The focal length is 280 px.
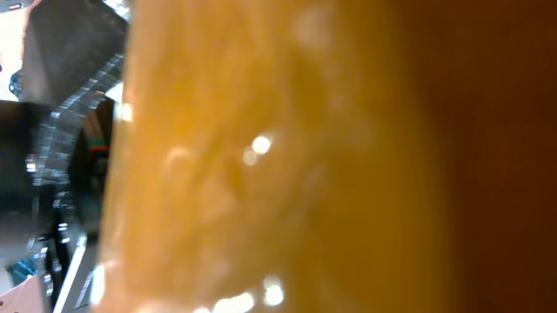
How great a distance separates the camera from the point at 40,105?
0.079 metres

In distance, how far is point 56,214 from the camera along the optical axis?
0.095 m

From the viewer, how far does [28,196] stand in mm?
86

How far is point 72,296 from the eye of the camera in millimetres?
93

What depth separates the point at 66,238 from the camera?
95 mm

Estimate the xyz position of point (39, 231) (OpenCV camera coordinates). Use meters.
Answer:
(-0.078, 0.025, 0.093)

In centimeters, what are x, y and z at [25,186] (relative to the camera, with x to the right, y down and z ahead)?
(-7.6, 0.9, 8.5)

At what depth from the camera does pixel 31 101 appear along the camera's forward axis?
81 millimetres

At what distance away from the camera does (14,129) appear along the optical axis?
8.1 cm

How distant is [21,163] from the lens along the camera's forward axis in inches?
3.27

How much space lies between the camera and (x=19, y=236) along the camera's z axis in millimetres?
88

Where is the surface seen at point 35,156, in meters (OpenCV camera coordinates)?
(-0.073, 0.000, 0.085)

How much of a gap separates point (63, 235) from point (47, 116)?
1.69 inches
